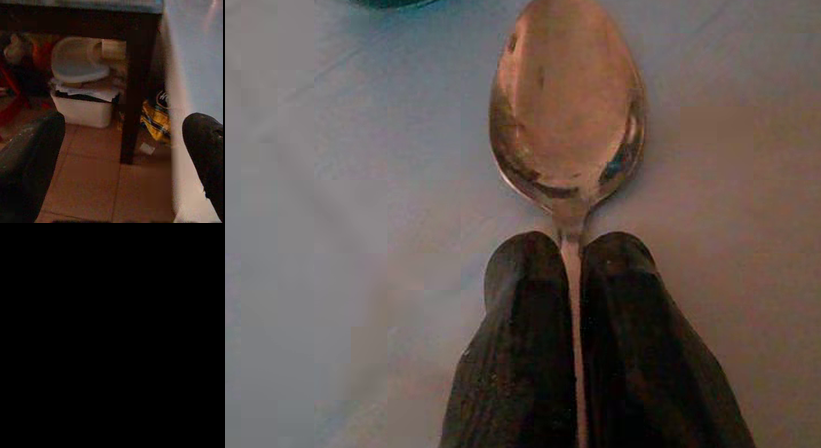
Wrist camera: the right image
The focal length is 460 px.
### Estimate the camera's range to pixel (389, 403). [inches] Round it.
approx. 4 inches

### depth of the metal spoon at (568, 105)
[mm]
approx. 124 millimetres

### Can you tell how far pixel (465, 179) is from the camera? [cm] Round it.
approx. 13 centimetres

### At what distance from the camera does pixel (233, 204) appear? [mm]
approx. 141 millimetres

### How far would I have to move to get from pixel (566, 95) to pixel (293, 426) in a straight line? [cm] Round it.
approx. 10 centimetres

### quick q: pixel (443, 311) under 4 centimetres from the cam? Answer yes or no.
no

